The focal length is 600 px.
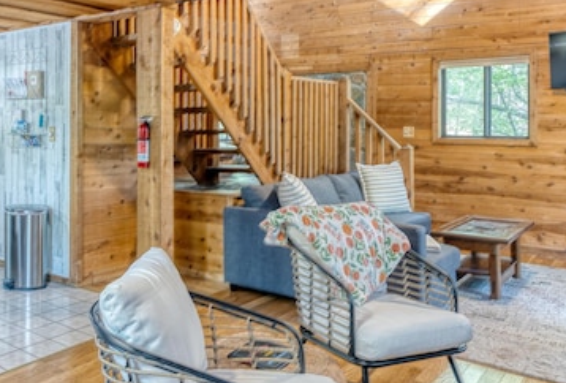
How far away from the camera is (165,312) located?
5.11ft

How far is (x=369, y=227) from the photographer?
277 centimetres

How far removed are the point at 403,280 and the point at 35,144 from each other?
141 inches

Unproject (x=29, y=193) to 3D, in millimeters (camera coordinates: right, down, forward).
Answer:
(-2309, 14, 5203)

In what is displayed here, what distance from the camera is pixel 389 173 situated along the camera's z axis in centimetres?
586

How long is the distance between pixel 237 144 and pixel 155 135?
972mm

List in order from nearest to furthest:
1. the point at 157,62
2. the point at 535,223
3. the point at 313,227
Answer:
the point at 313,227 < the point at 157,62 < the point at 535,223

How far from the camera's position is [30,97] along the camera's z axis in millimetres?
5153

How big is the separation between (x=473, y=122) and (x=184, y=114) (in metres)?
3.37

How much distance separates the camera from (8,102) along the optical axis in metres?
5.38

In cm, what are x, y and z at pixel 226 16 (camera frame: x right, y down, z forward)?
(-49, -147, 516)

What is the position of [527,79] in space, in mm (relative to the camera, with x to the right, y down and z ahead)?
(2571, -1170, 6929)

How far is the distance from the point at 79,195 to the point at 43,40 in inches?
57.3

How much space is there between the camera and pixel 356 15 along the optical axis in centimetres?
757

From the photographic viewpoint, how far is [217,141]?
662cm

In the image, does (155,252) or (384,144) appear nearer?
(155,252)

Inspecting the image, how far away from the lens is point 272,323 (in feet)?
6.86

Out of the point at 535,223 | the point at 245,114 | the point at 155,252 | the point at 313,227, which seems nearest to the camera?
the point at 155,252

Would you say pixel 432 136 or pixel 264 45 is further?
pixel 432 136

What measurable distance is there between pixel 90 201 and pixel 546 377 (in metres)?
3.54

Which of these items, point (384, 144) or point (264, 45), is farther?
point (384, 144)

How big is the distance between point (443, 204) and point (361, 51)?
2102 millimetres

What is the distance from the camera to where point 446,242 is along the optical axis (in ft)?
16.7
